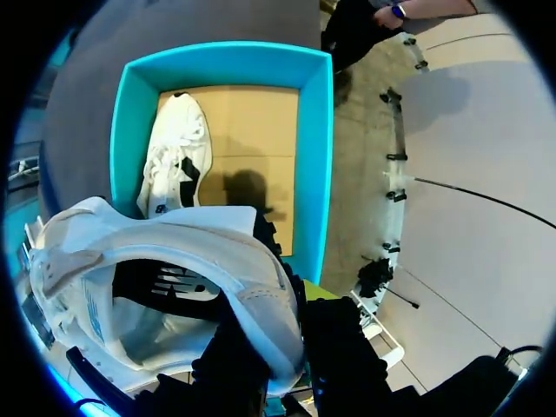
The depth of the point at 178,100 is 209 mm.
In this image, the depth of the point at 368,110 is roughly 1137 mm.
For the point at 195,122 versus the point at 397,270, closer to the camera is the point at 195,122.
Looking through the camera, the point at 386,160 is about 1285 mm away.
